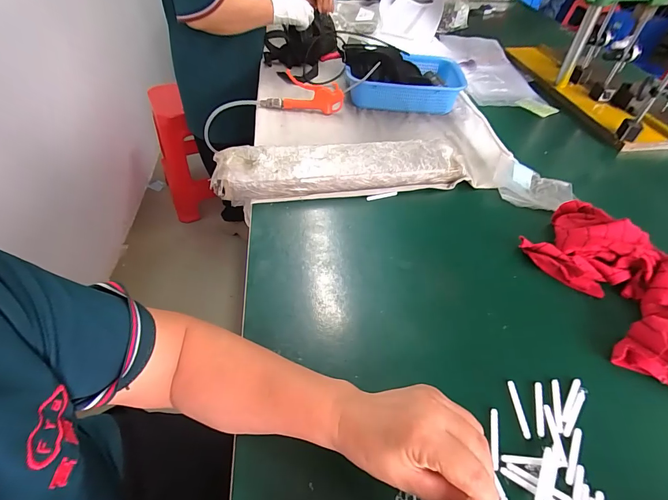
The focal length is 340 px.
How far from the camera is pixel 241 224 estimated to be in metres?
1.458

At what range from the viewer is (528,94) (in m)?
0.946

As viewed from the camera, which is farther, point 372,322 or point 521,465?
point 372,322

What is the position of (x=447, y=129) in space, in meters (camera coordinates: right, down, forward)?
(0.266, -0.282, 0.798)

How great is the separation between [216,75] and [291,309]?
2.503 ft

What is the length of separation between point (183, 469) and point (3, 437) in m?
0.311

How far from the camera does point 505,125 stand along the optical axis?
37.98 inches

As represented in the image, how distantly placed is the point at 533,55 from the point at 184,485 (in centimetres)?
145.9

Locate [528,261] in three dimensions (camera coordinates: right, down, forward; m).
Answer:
(0.304, 0.018, 0.534)

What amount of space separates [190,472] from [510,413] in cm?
40.6

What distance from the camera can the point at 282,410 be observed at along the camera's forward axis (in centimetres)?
30.5

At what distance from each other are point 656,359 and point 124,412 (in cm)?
69.0

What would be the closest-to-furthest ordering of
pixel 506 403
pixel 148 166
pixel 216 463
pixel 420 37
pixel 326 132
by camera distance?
pixel 506 403, pixel 216 463, pixel 326 132, pixel 420 37, pixel 148 166

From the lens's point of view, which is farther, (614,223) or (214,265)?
(214,265)

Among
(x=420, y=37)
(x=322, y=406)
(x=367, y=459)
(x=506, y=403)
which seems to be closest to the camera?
(x=367, y=459)

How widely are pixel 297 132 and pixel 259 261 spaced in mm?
389

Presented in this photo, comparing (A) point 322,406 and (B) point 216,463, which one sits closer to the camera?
(A) point 322,406

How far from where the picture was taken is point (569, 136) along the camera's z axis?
0.890m

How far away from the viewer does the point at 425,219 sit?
0.583 metres

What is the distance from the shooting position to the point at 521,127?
94.9 centimetres

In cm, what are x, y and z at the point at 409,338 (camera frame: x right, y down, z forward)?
(9.3, 11.1, 42.4)

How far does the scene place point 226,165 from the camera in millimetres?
579

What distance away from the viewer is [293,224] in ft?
1.831
